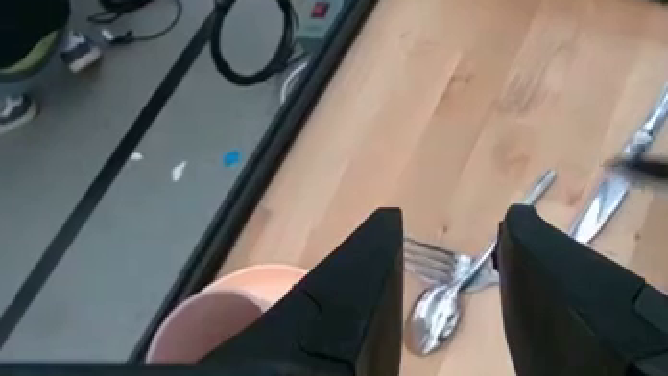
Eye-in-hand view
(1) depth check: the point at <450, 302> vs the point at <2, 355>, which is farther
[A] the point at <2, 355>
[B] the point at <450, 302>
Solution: A
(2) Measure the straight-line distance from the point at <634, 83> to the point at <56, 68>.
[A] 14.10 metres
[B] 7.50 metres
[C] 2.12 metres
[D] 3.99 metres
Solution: C
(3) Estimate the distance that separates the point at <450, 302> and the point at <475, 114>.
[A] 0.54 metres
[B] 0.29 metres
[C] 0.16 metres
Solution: C
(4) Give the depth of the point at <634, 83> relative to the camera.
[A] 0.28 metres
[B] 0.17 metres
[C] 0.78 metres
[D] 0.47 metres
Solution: D
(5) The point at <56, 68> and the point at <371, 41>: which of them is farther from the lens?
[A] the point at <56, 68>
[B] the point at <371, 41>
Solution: A
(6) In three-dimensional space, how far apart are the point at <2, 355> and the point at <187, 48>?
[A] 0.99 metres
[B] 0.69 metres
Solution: A
